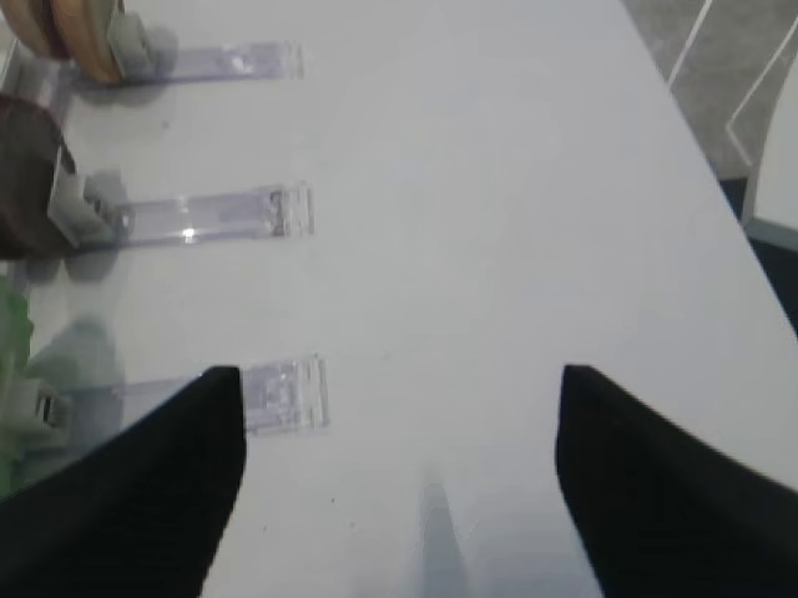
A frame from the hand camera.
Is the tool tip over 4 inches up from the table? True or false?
true

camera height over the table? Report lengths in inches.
about 12.2 inches

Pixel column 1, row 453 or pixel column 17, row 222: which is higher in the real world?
pixel column 17, row 222

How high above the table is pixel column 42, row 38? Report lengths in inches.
about 2.3 inches

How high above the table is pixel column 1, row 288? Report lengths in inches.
about 2.6 inches

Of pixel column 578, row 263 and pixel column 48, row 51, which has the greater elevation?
pixel column 48, row 51

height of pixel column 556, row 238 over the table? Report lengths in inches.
about 0.0 inches

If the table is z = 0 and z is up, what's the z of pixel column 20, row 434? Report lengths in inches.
about 1.1 inches

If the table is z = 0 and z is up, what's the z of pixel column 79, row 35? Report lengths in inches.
about 2.4 inches

